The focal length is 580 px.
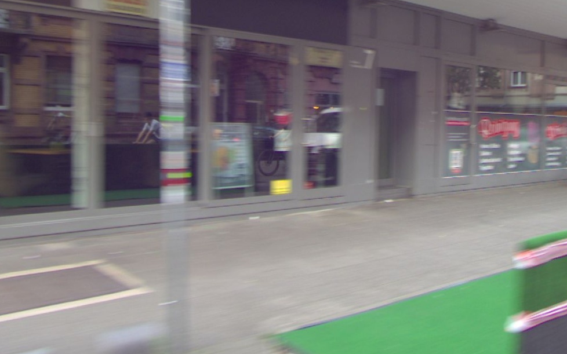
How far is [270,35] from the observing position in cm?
802

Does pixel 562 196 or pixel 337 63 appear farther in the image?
pixel 562 196

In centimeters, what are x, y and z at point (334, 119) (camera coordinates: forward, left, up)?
(939, -84, 90)

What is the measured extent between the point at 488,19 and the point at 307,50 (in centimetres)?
504

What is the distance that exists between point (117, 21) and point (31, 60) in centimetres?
502

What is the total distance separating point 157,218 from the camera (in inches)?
279

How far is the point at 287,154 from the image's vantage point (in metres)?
8.41

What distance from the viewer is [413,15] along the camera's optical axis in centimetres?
1013

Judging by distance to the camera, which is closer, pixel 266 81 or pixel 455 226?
pixel 455 226

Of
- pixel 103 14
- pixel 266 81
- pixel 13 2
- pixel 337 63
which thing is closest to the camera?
pixel 13 2

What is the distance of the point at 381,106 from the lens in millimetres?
11256

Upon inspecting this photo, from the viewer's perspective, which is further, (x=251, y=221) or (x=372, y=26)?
(x=372, y=26)

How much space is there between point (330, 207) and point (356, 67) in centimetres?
220

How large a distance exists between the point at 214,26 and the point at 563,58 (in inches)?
397

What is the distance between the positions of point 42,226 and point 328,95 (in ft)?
16.3

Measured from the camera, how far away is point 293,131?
8458 mm

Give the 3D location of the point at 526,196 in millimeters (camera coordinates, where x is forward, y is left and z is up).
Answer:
(11128, -4632, -346)

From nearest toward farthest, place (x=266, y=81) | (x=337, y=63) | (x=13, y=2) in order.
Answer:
1. (x=13, y=2)
2. (x=337, y=63)
3. (x=266, y=81)

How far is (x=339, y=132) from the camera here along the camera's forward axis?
9.14m

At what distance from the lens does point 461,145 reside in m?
11.3

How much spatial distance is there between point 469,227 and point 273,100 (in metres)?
4.61

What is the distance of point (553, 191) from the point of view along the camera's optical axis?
487 inches

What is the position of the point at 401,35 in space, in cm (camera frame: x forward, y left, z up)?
(987, -204, 237)
